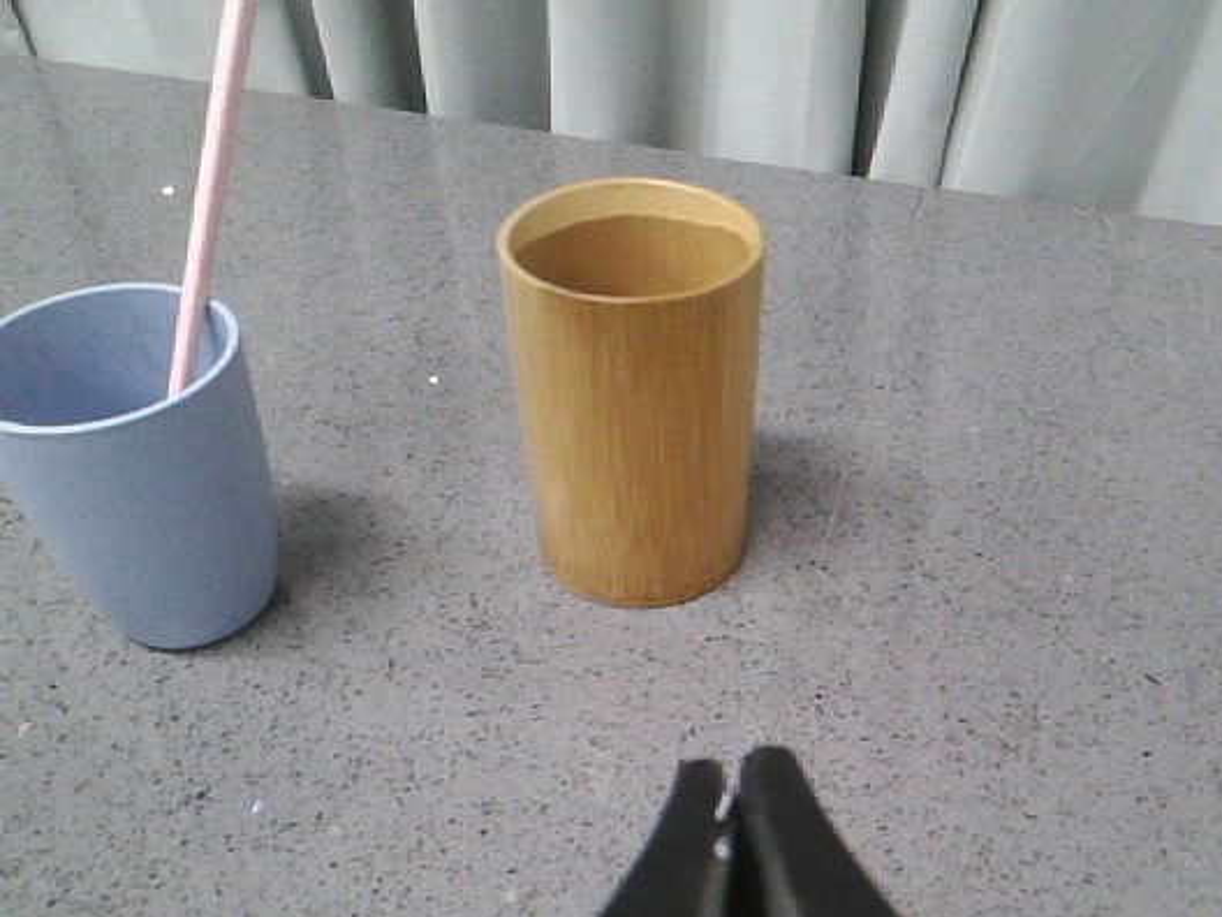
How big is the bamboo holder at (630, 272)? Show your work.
Physical size ≈ 14.5 cm
Opposite edges: (631, 179), (631, 605)
Apparent size = 605 - 179 = 426 px
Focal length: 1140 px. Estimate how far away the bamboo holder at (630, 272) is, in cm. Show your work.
Distance = focal length × physical size / apparent size = 1140 × 14.5 / 426 = 38.8 cm
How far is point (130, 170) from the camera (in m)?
0.649
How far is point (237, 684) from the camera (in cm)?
38.0
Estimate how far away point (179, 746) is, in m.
0.361
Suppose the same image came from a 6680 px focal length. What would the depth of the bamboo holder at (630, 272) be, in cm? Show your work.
Distance = focal length × physical size / apparent size = 6680 × 14.5 / 426 = 227.4 cm
